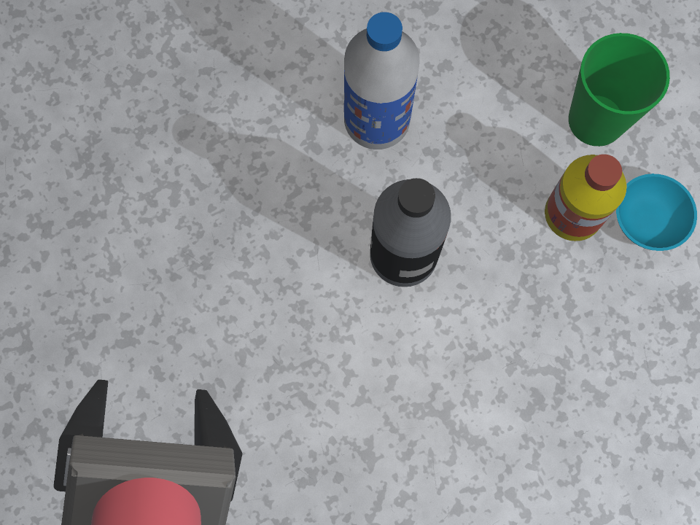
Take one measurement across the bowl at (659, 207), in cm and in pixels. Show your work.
Physical size: about 7.4 cm
Opposite edges: (644, 247), (671, 178)
Size in the image = sqrt((671 - 644)^2 + (247 - 178)^2) = 74 px
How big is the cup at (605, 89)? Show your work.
Physical size: about 11.5 cm
Opposite edges: (568, 122), (656, 46)
Size in the image = sqrt((656 - 568)^2 + (122 - 46)^2) = 116 px
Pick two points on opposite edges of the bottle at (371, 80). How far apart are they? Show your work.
Physical size: about 6.5 cm
Opposite edges: (344, 80), (416, 80)
Size in the image = 416 - 344 = 72 px
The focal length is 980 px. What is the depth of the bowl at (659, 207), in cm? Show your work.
Distance from the camera = focal length * physical size / size in the image = 980 * 7.4 / 74 = 98.0 cm
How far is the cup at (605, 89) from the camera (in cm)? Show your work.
Distance from the camera = focal length * physical size / size in the image = 980 * 11.5 / 116 = 97.2 cm
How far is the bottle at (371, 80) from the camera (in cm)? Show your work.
Distance from the camera = focal length * physical size / size in the image = 980 * 6.5 / 72 = 88.5 cm
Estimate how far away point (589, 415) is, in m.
0.925
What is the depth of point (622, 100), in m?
0.994
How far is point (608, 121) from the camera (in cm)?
91.9
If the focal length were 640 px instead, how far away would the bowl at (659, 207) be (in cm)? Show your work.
Distance from the camera = focal length * physical size / size in the image = 640 * 7.4 / 74 = 64.0 cm
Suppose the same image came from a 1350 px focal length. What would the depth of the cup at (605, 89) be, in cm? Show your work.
Distance from the camera = focal length * physical size / size in the image = 1350 * 11.5 / 116 = 133.8 cm
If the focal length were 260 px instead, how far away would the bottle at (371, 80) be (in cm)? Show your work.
Distance from the camera = focal length * physical size / size in the image = 260 * 6.5 / 72 = 23.5 cm
